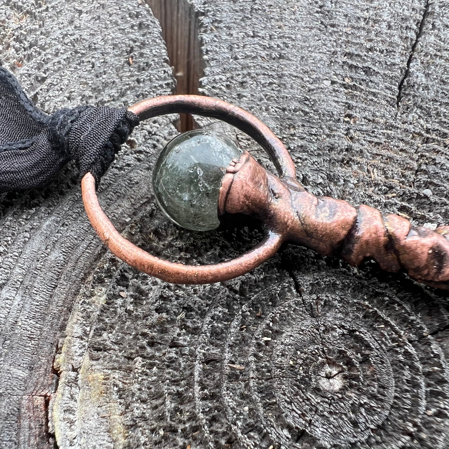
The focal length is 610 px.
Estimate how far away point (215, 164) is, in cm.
11.7
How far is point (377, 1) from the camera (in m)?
0.137
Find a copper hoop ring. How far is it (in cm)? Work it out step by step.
Pixel: (173, 267)
Opposite edges: (149, 273), (239, 107)
Apparent size = √((239 − 149)² + (273 − 107)²) = 189 px
Physical size ≈ 3.5 cm
Depth = focal length × physical size / apparent size = 610 × 3.5 / 189 = 11.3 cm
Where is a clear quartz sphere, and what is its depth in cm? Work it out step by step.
Pixel: (193, 177)
Opposite edges: (179, 225), (205, 130)
Apparent size = √((205 − 179)² + (225 − 130)²) = 98 px
Physical size ≈ 1.9 cm
Depth = focal length × physical size / apparent size = 610 × 1.9 / 98 = 11.8 cm
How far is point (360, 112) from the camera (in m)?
0.133
